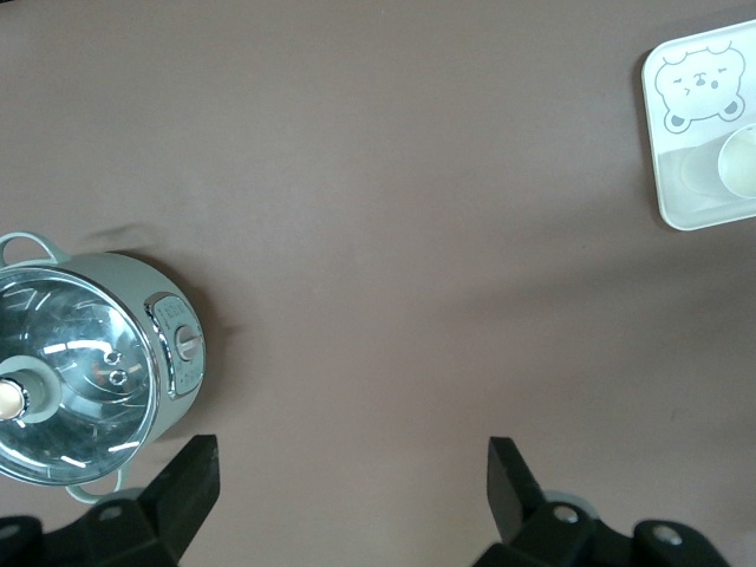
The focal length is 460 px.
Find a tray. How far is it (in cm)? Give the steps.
Location: (685, 207)
Edges: (698, 33), (698, 228)
Size in pixels = 228 - 33 = 195 px
True size ≈ 22.5 cm
Distance from the camera = focal length * true size / size in pixels = 460 * 22.5 / 195 = 53.1 cm
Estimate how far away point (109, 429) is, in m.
0.53
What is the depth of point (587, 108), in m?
0.55
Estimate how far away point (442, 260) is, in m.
0.58
